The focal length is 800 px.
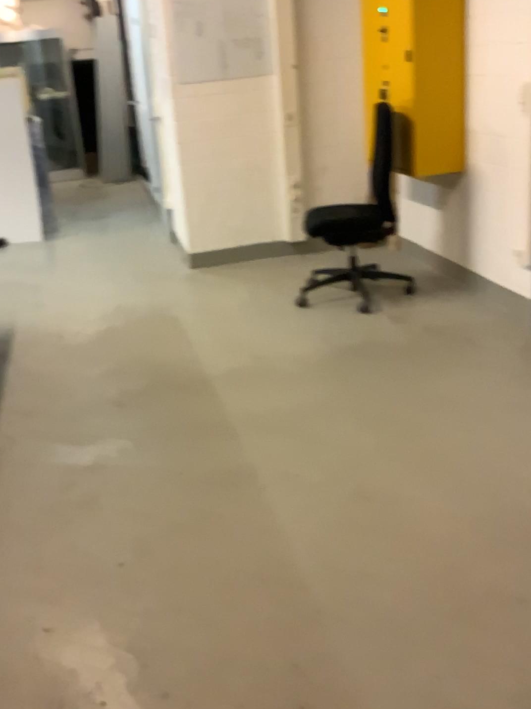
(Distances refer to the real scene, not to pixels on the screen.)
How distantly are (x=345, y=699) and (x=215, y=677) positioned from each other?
1.05 feet

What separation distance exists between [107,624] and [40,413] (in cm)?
153

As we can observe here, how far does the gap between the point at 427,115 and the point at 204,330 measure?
5.65 ft

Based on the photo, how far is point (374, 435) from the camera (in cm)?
312

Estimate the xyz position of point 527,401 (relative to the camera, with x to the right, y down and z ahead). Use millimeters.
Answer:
(1062, 191, 3303)

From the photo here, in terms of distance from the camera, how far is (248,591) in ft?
7.48

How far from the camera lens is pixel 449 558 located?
2.37m

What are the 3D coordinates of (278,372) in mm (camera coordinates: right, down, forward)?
(60, 83, 3786)

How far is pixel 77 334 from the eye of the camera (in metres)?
4.47

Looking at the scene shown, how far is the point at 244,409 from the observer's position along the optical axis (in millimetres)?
3429

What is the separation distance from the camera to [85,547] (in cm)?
254

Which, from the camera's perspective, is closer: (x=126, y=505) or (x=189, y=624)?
(x=189, y=624)

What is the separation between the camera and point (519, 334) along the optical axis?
157 inches

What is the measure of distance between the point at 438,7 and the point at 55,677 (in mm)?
3746

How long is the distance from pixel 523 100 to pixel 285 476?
223 centimetres

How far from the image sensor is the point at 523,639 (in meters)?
2.03

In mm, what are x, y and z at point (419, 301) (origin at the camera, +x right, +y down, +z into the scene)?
(873, -302, 4561)

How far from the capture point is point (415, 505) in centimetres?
263

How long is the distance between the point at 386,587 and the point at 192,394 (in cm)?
158
